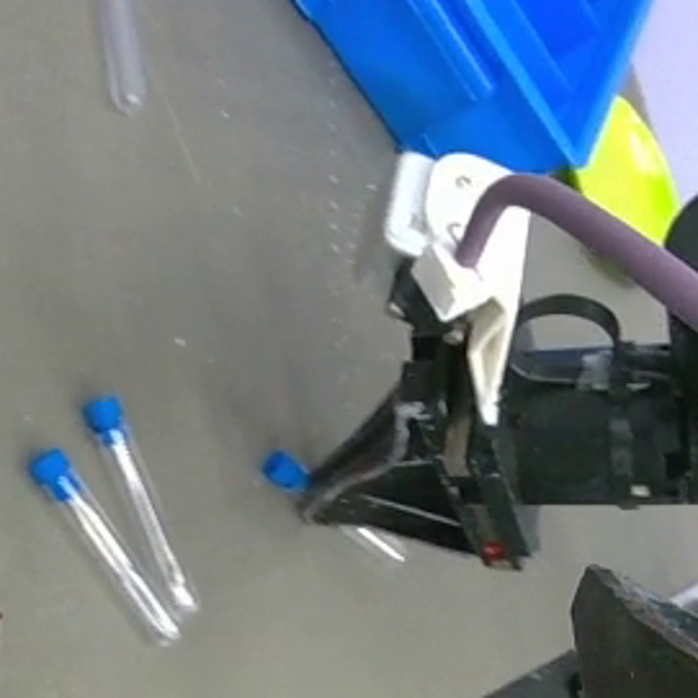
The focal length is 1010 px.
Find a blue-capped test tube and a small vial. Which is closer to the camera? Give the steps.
Blue-capped test tube: pixel (50, 470), depth: about 34.8 cm
Small vial: pixel (119, 37), depth: about 42.4 cm
Compare the depths: 34.8 < 42.4
Answer: blue-capped test tube
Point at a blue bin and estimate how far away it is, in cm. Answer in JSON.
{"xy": [498, 57], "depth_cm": 48.4}
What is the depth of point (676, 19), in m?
0.84
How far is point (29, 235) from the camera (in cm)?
37.3
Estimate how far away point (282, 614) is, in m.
0.42
